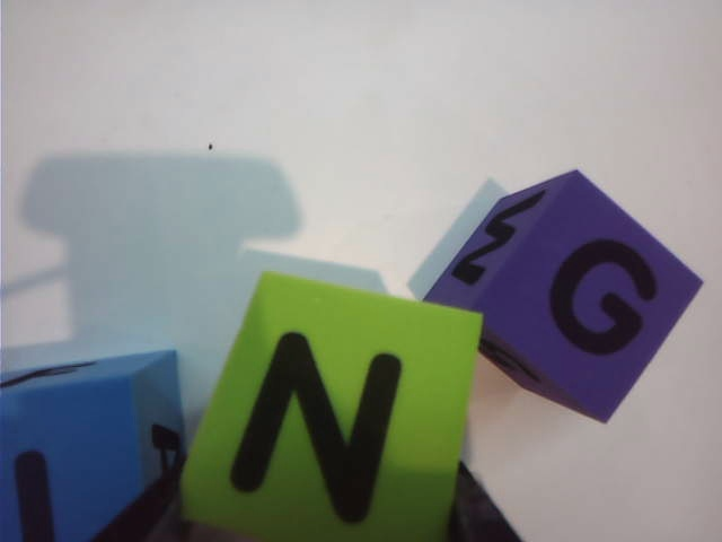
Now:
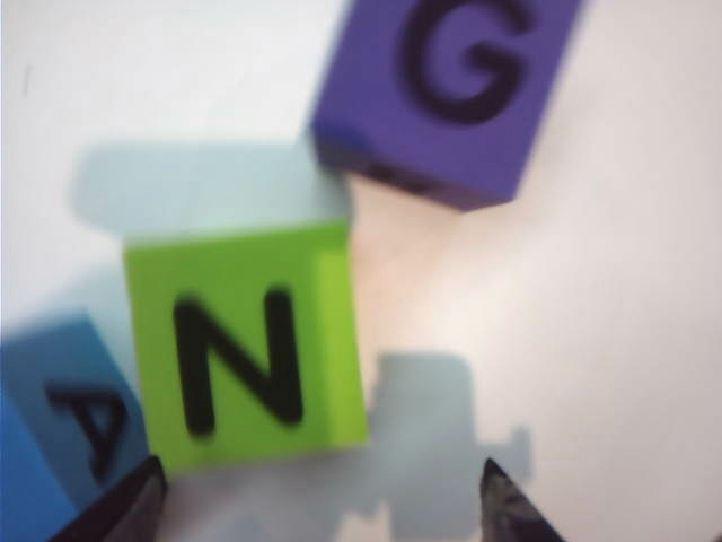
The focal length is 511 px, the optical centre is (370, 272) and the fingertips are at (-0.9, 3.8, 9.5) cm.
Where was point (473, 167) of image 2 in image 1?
[580, 385]
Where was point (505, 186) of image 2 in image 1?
[602, 409]
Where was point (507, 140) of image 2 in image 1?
[611, 375]
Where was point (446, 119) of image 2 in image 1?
[569, 339]
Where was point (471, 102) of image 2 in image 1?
[593, 336]
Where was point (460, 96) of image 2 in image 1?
[587, 328]
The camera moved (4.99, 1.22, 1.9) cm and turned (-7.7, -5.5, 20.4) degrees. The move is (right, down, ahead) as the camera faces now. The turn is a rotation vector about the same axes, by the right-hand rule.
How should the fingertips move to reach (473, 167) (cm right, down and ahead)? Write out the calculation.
Match in image 1: (580, 385)
Lens distortion: small
Without the rotation = (580, 385) rotated by (7.7, 5.5, -20.4) degrees = (652, 228)
Disparity in x = 652 − 473 = 179 px
Pixels from centre = 652 − 370 = 282 px
Depth = (focal length × move right − pixels from centre × move ahead) ÷ disparity = (511 × 4.99 − 282 × 1.9) ÷ 179 = (2549.89 − 535.8) ÷ 179 = 2014.09 ÷ 179 = 11.3 cm
Right of the camera = (x − centre x) × depth ÷ focal length = (473 − 370) × 11.3 ÷ 511 = 2.3 cm
Down from the camera = (y − centre y) × depth ÷ focal length = (167 − 272) × 11.3 ÷ 511 = -2.3 cm
From the fingertips = (right, down, depth) − fingertips = (2.3, -2.3, 11.3) − (-0.9, 3.8, 9.5) = (3.2, -6.1, 1.8) cm
Between the fingers? no
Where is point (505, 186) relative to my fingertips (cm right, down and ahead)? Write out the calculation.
Match in image 1: (602, 409)
Lens distortion: small
Without the rotation = (602, 409) rotated by (7.7, 5.5, -20.4) degrees = (682, 244)
Disparity in x = 682 − 505 = 177 px
Pixels from centre = 682 − 370 = 312 px
Depth = (focal length × move right − pixels from centre × move ahead) ÷ disparity = (511 × 4.99 − 312 × 1.9) ÷ 177 = (2549.89 − 592.8) ÷ 177 = 1957.09 ÷ 177 = 11.1 cm
Right of the camera = (x − centre x) × depth ÷ focal length = (505 − 370) × 11.1 ÷ 511 = 2.9 cm
Down from the camera = (y − centre y) × depth ÷ focal length = (186 − 272) × 11.1 ÷ 511 = -1.9 cm
From the fingertips = (right, down, depth) − fingertips = (2.9, -1.9, 11.1) − (-0.9, 3.8, 9.5) = (3.8, -5.7, 1.6) cm
Between the fingers? no
